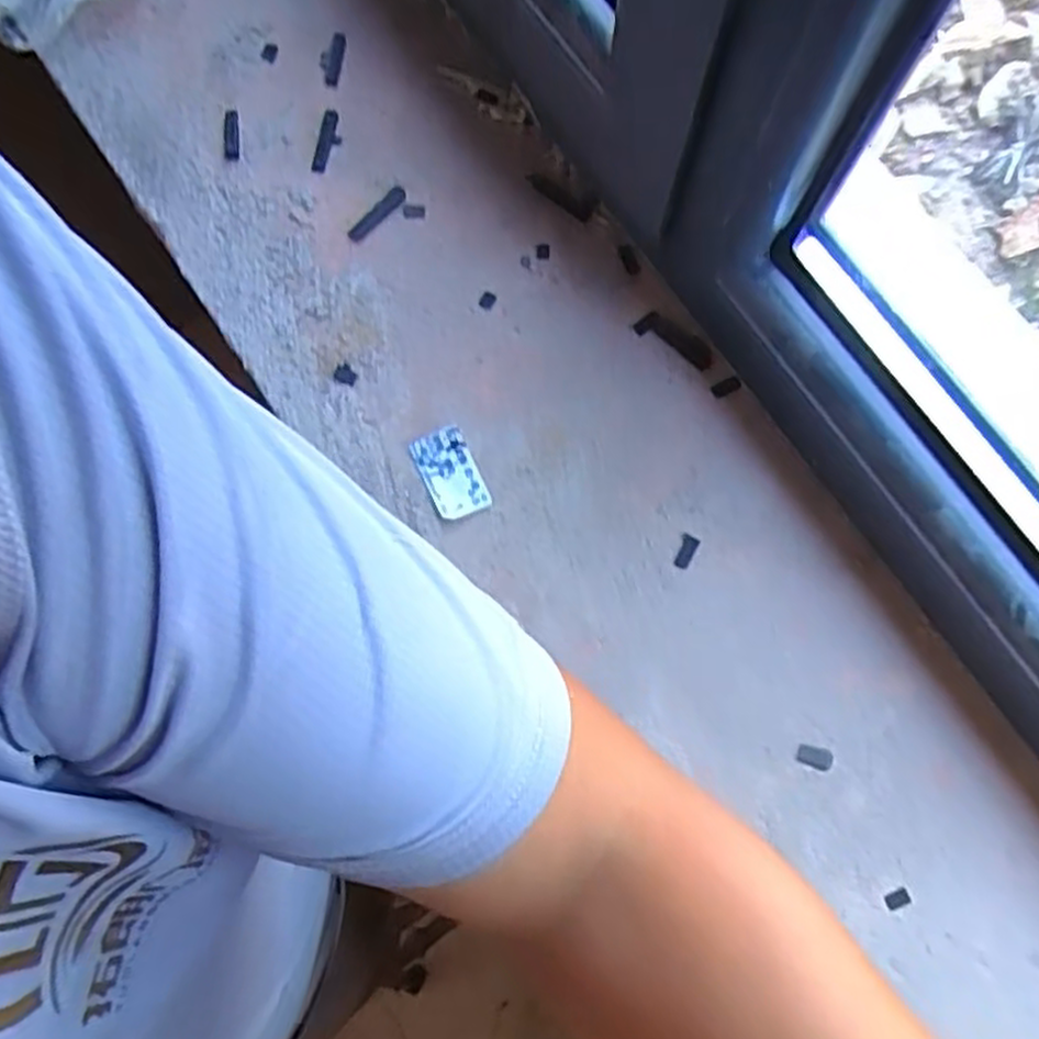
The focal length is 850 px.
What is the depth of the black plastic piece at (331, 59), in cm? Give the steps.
Endpoints: (337, 32), (327, 86)
Real size ≈ 3.5 cm
Apparent size = √((337 − 327)² + (86 − 32)²) = 55 px
Distance = focal length × real size / apparent size = 850 × 3.5 / 55 = 54.1 cm
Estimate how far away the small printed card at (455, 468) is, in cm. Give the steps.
Endpoints: (430, 433), (469, 516)
Real size ≈ 5.1 cm
Apparent size = √((469 − 430)² + (516 − 433)²) = 92 px
Distance = focal length × real size / apparent size = 850 × 5.1 / 92 = 47.1 cm
